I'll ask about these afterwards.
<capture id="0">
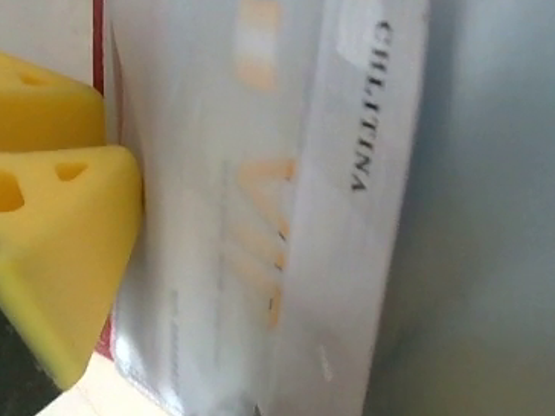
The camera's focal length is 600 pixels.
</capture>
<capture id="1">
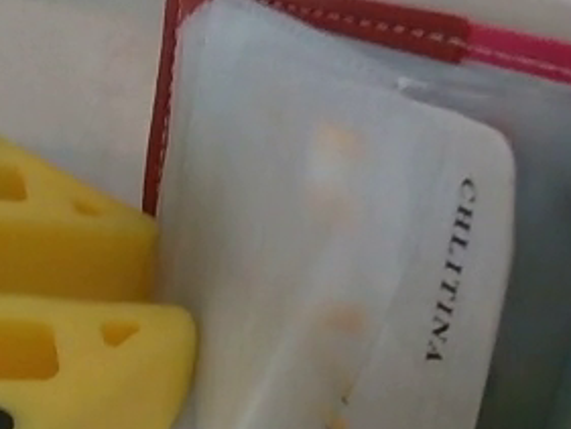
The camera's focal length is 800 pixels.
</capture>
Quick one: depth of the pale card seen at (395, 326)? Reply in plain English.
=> The distance from the camera to the pale card seen at (395, 326) is 8.2 cm.
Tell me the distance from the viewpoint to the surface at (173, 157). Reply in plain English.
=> The distance from the camera to the surface at (173, 157) is 12.9 cm.
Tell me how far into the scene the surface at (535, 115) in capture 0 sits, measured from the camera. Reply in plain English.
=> The range from the camera to the surface at (535, 115) in capture 0 is 7.0 cm.
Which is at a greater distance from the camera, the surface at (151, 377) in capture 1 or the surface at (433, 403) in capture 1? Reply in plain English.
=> When the surface at (151, 377) in capture 1 and the surface at (433, 403) in capture 1 are compared by camera distance, the farther is the surface at (151, 377) in capture 1.
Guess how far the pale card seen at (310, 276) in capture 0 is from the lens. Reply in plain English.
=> Along the camera's viewing axis, the pale card seen at (310, 276) in capture 0 is 8.5 cm out.
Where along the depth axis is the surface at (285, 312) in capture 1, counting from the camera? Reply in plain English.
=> The surface at (285, 312) in capture 1 has a depth from the camera of 9.9 cm.
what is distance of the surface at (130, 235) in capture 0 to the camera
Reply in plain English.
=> The surface at (130, 235) in capture 0 appears at a camera distance of 11.3 cm.
